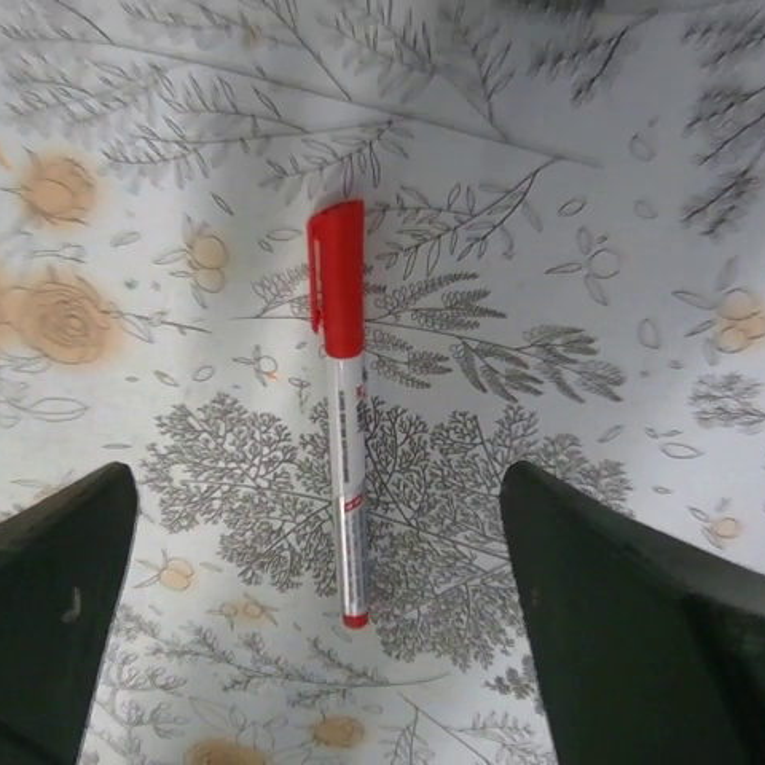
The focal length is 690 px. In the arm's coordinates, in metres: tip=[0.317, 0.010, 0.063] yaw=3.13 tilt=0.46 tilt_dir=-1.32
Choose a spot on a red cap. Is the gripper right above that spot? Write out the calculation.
Red cap: pixel (340, 222)
Going straight down, the gripper lands at: (344, 370)
Offset right in the image ≈ -0.001 m
Offset up in the image ≈ 0.044 m
Image right, in the arm's axes = (cos(yaw), sin(yaw)) = (cos(3.13), sin(3.13)) = (-1.000, 0.012)
Image up, in the arm's axes = (-sin(yaw), cos(yaw)) = (-0.012, -1.000)
Move = offset right × image right + offset up × image up = -0.001 × (-1.000, 0.012) + 0.044 × (-0.012, -1.000) = (0.000, -0.044) m
Target = tip + move = (0.317, 0.010) + (0.000, -0.044) = (0.317, -0.034) m
Distance to move = √(0.000² + (-0.044)²) = 0.044 m
Lined up (within 0.02 m)? 0.044 ≥ 0.02, so no
